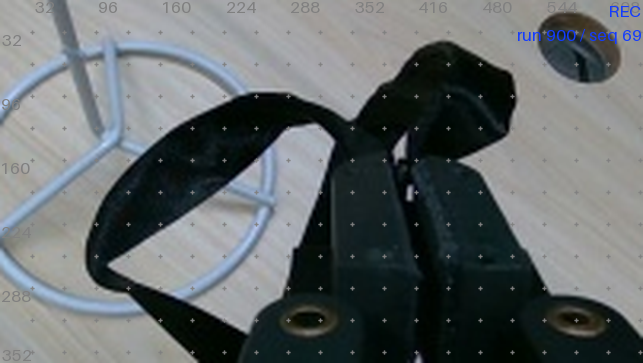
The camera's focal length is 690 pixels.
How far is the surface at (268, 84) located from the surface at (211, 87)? Estimated: 29 mm.
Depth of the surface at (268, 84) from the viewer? Looks like 352 mm.
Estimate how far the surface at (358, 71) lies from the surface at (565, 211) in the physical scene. Estimated: 127 mm.
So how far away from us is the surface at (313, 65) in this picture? The depth is 360 mm.
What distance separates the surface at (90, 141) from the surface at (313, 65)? That's roughly 117 mm.
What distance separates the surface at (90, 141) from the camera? The surface at (90, 141) sits about 326 mm away.
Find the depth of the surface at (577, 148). The surface at (577, 148) sits about 360 mm away.
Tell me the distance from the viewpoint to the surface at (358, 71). Its depth is about 362 mm.
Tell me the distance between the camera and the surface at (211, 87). Its depth is about 348 mm.
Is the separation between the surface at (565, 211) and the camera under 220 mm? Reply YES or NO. NO.
